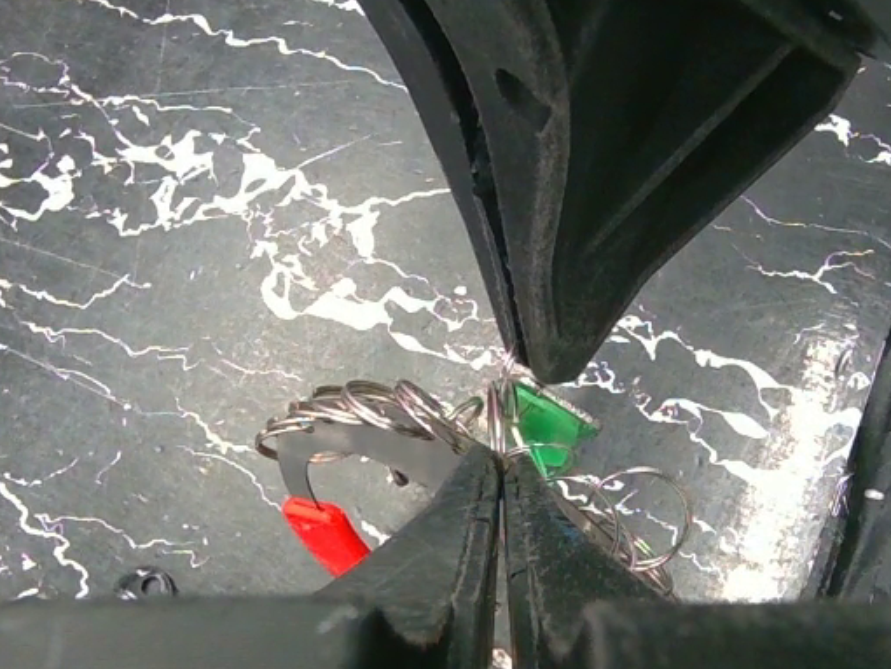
Query: Which word wrongly describes where the small green tag at pixel (554, 425) is relative to the red tag at pixel (332, 542), left or right?
Result: left
Query: After the small green tag at pixel (554, 425) and the red tag at pixel (332, 542) trade places, the small green tag at pixel (554, 425) ends up on which side of where it started in the image, right or left?
Result: left
Query: Reading the photo as a north-up map, which of the small green tag at pixel (554, 425) or the red tag at pixel (332, 542) would you reach first when walking in from its southern edge?
Result: the red tag
